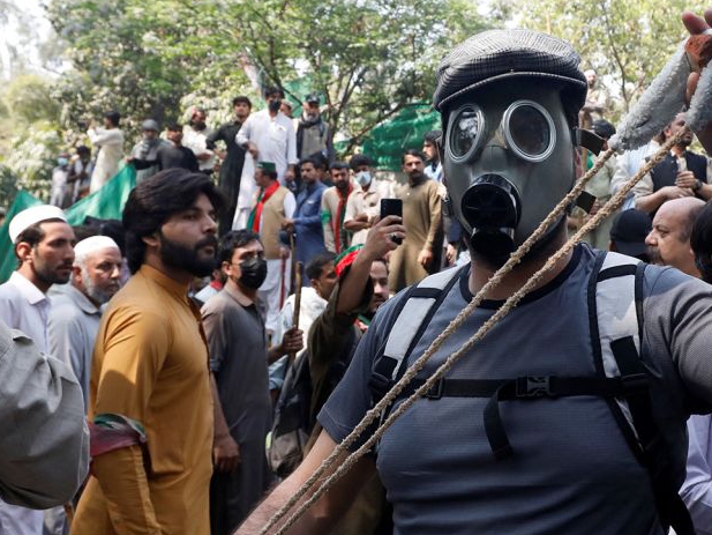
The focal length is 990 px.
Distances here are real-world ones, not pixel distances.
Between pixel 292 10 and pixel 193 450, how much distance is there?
20.4 meters

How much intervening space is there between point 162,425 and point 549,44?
2.61 meters

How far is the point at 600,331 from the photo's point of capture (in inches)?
73.4

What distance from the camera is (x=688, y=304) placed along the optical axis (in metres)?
1.80

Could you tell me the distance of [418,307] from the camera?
2.19 m

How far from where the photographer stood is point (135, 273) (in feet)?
14.8

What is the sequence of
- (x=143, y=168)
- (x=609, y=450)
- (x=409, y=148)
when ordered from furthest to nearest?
(x=409, y=148) → (x=143, y=168) → (x=609, y=450)

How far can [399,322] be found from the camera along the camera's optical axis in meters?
2.18

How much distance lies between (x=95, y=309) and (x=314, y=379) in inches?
56.0

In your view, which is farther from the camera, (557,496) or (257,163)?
(257,163)

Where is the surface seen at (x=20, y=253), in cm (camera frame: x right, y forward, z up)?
(-184, 579, 7)

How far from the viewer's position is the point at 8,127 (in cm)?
5255

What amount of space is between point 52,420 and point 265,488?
173 inches

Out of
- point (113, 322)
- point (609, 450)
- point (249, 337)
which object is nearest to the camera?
point (609, 450)

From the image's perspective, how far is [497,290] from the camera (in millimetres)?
2090

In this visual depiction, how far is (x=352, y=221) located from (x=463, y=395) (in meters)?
5.34

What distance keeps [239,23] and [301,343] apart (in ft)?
60.9

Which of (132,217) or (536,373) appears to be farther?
(132,217)

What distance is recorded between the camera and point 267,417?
227 inches

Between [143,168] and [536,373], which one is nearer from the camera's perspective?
[536,373]

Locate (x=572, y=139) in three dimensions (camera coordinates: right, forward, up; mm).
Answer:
(484, 2184, 287)

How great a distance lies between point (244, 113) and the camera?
1550 cm

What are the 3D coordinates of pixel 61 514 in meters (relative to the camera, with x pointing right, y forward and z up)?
(-1.50, 5.27, -1.28)
